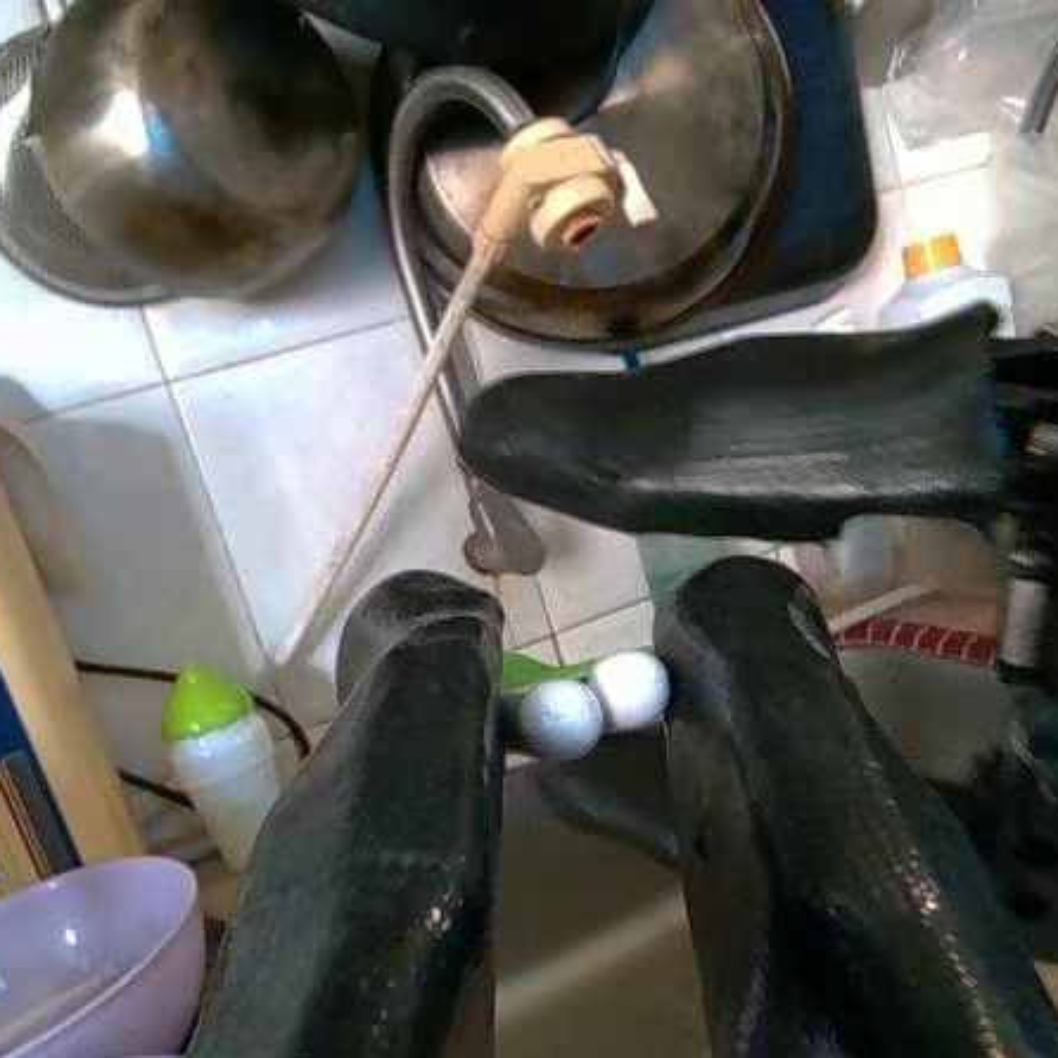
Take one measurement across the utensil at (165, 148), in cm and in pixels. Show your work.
True size ≈ 16.8 cm
Edge pixels: (39, 148), (359, 148)
Apparent size = 359 − 39 = 320 px
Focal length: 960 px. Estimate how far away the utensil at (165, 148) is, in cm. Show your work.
Depth = focal length × true size ÷ apparent size = 960 × 16.8 ÷ 320 = 50.4 cm
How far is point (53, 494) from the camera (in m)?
0.571
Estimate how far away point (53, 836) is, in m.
0.431
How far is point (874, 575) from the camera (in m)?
0.669
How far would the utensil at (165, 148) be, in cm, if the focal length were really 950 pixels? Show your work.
Depth = focal length × true size ÷ apparent size = 950 × 16.8 ÷ 320 = 49.9 cm
